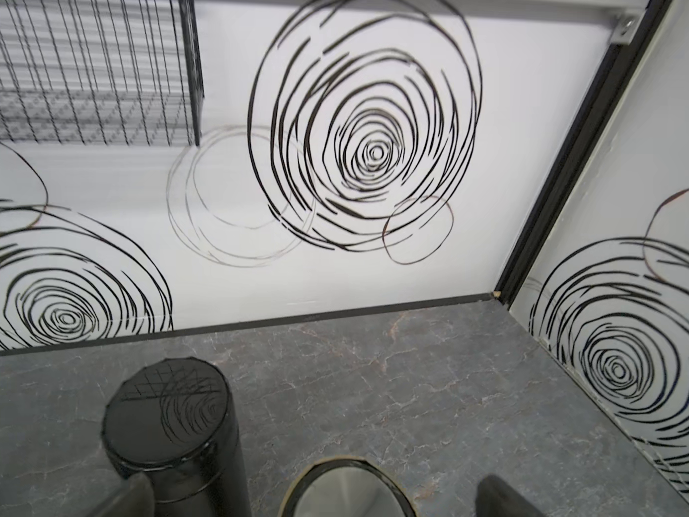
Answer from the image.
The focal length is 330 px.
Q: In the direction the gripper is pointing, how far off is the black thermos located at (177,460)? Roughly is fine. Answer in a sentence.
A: For the fingertips to be even with the black thermos located at (177,460), the arm must advance 4 cm.
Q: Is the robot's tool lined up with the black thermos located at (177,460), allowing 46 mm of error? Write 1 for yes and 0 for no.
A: 0
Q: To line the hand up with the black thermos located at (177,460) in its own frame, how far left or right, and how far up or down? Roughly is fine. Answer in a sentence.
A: In the gripper frame, pointing the fingers straight at the black thermos located at (177,460) calls for a shift of 6 cm to the left and 4 cm down.
